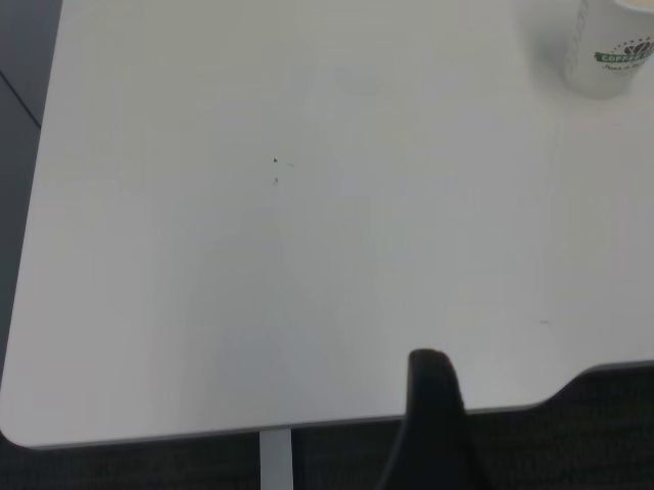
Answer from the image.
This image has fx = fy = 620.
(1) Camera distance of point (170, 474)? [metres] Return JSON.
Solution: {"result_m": 1.491}
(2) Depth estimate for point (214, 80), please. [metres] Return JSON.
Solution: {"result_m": 0.633}
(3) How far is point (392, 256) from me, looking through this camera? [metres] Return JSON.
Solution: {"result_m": 0.538}
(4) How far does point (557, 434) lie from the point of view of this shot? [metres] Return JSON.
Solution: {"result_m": 1.436}
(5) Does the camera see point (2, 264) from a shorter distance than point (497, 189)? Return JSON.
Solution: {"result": false}
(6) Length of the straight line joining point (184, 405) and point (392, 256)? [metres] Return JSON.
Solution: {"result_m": 0.209}
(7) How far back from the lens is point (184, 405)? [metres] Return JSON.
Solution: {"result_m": 0.491}
